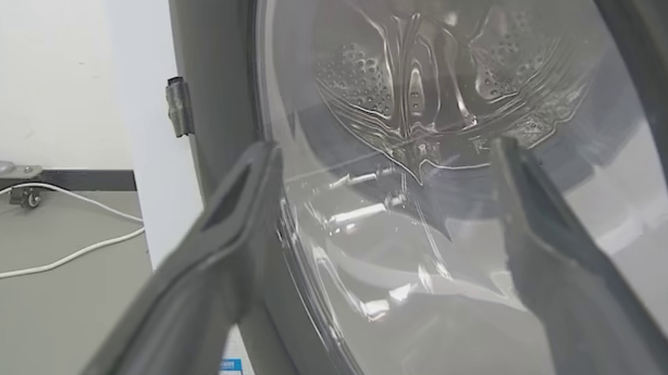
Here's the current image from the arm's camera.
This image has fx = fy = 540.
Is pixel x=38, y=308 nearer than 60 inches to the camera or not? (yes/no)
Yes
Is pixel x=152, y=147 at less than 40 inches from the camera? (yes/no)
Yes
Along the viewing direction, how far away is pixel x=132, y=228?
43.6 inches
pixel x=24, y=349 or pixel x=111, y=273 nearer to camera
Pixel x=24, y=349
how far apart pixel x=93, y=215 and pixel x=152, y=147
29.8 inches
Is pixel x=93, y=215 located more distant from the camera compared to pixel x=152, y=111? (yes/no)
Yes
Let me check the distance from pixel x=152, y=111 to pixel x=38, y=308.
24.6 inches
